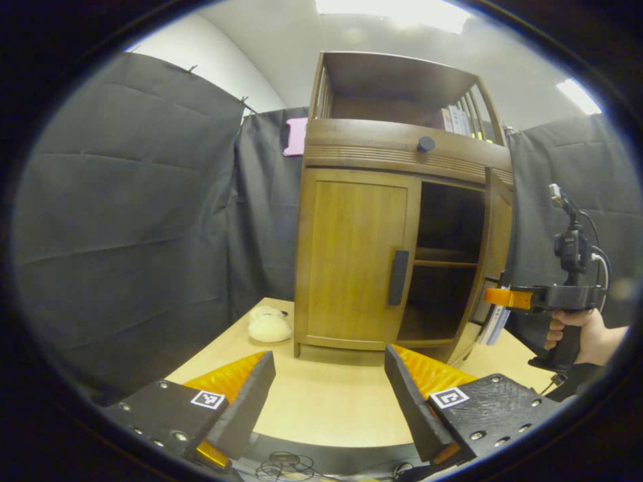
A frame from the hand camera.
Question: i need the depth for point x=447, y=384
Answer in metres. Roughly is fine. Tell me briefly.
Answer: From where the picture was taken, point x=447, y=384 is about 0.07m away.

Question: Give me the depth of point x=258, y=253. Answer in metres. Roughly is fine. Tell me briefly.
Answer: Point x=258, y=253 lies at roughly 1.23m from the camera.

Question: Calculate the distance from point x=447, y=384 to point x=223, y=96. Answer in metres. Roughly is fine. Tell me briefly.
Answer: Going straight from point x=447, y=384 to point x=223, y=96 covers 1.71m.

Question: Depth-wise, point x=226, y=391 or point x=399, y=189: which comes first? Tell me briefly.
Answer: Of point x=399, y=189 and point x=226, y=391, the one nearer the lens is point x=226, y=391.

